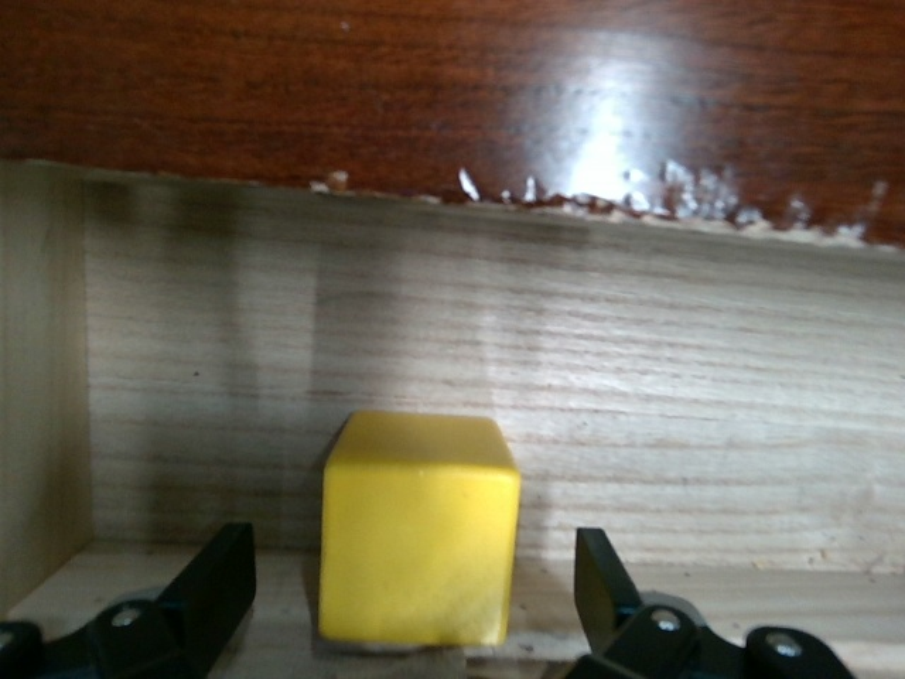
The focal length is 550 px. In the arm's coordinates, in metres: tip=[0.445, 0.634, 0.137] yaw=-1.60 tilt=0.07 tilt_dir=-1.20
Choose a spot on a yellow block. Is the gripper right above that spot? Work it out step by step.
Yellow block: pixel (419, 487)
Going straight down, the gripper lands at: (420, 540)
Offset right in the picture ≈ 0.000 m
Offset up in the picture ≈ 0.026 m
Picture right, in the arm's axes = (cos(yaw), sin(yaw)) = (cos(-1.60), sin(-1.60)) = (-0.029, -1.000)
Picture up, in the arm's axes = (-sin(yaw), cos(yaw)) = (1.000, -0.029)
Move = offset right · picture right + offset up · picture up = 0.000 · (-0.029, -1.000) + 0.026 · (1.000, -0.029) = (0.026, -0.001) m
Goal = tip + move = (0.445, 0.634) + (0.026, -0.001) = (0.471, 0.633) m
Length of the move = √(0.026² + (-0.001)²) = 0.026 m
Lined up (within 0.02 m)? 0.026 ≥ 0.02, so no
